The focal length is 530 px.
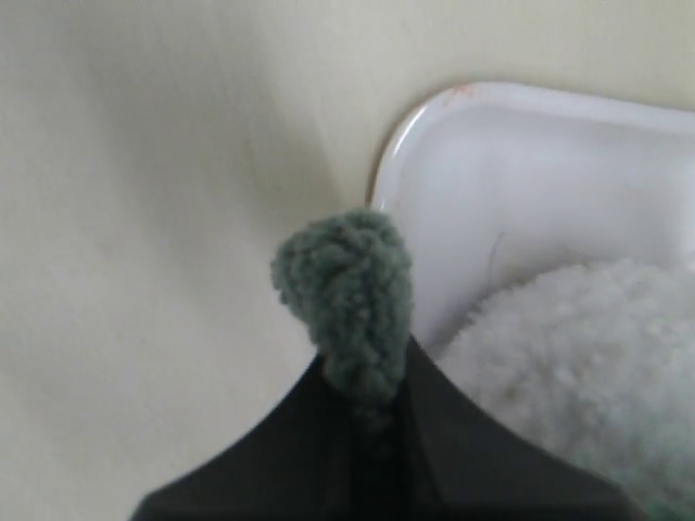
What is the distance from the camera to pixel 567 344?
5.73 inches

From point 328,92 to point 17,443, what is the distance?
0.155m

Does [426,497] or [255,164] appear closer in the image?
[426,497]

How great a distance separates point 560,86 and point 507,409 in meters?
0.103

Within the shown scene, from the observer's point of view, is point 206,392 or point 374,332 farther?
point 206,392

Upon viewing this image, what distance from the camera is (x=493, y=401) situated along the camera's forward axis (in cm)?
14.4

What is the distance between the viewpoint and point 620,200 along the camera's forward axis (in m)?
0.193

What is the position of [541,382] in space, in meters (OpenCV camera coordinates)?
(0.051, 0.037, 0.140)

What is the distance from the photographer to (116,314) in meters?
0.171

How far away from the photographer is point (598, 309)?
15.4 cm

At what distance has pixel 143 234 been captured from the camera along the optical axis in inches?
6.45

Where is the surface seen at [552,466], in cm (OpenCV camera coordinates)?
(2.4, 2.6, 6.2)

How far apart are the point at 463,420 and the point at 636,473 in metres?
0.069

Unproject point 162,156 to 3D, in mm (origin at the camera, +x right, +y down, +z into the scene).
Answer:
(-54, -24, 157)

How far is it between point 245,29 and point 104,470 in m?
0.157

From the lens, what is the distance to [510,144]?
6.85 inches

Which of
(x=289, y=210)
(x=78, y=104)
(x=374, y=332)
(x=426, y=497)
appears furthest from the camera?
(x=289, y=210)

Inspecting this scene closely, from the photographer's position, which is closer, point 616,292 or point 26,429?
point 616,292

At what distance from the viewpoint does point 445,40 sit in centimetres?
16.1

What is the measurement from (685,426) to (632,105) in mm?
101

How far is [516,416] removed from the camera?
137 millimetres

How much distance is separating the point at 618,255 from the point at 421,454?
0.166 m

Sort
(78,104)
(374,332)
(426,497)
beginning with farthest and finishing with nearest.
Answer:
(78,104) > (374,332) > (426,497)
